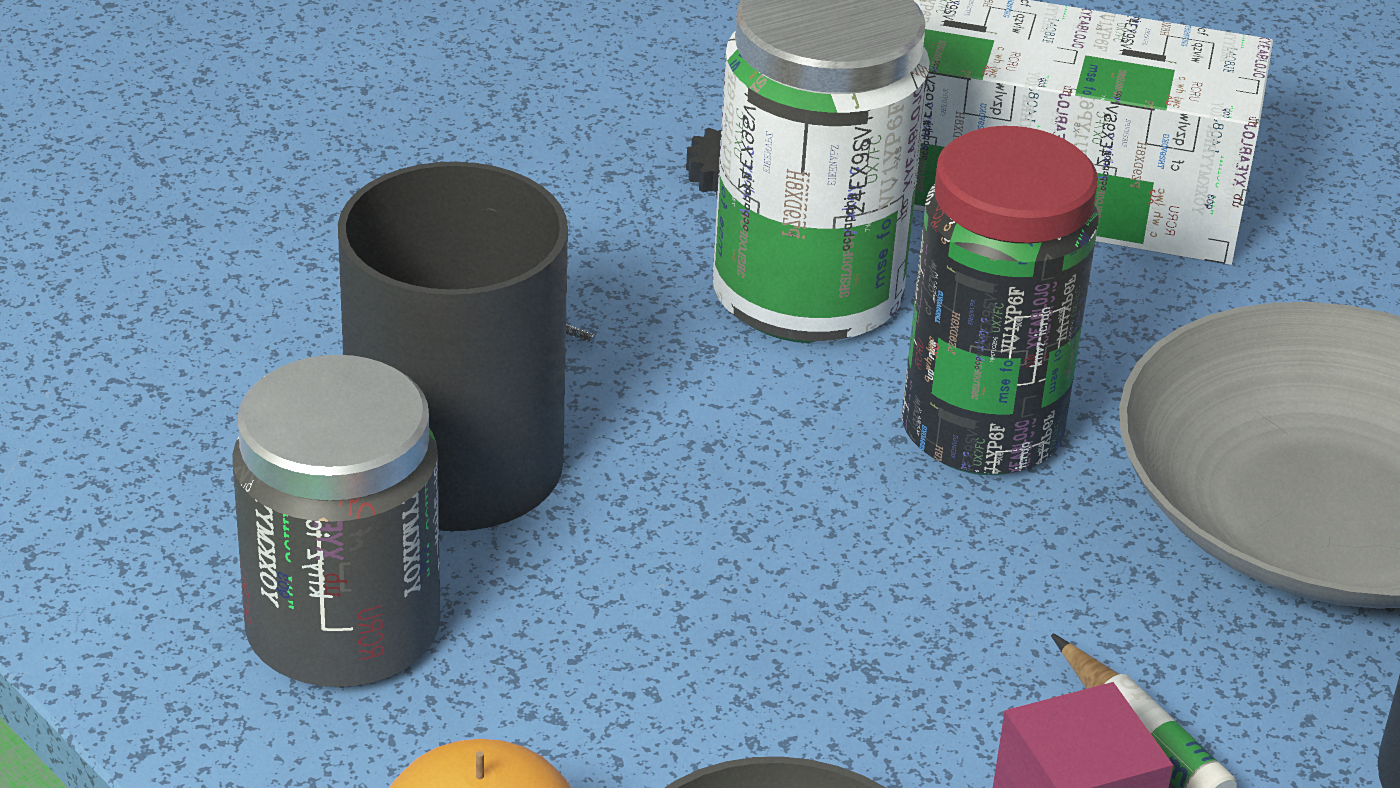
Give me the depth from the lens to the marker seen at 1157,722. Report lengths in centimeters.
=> 100.4 centimetres.
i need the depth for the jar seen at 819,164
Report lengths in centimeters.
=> 113.0 centimetres.
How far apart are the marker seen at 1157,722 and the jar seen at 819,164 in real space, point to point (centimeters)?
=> 26.7 centimetres.
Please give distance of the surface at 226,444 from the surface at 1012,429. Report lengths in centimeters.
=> 30.8 centimetres.
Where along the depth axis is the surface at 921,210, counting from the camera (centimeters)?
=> 127.1 centimetres.
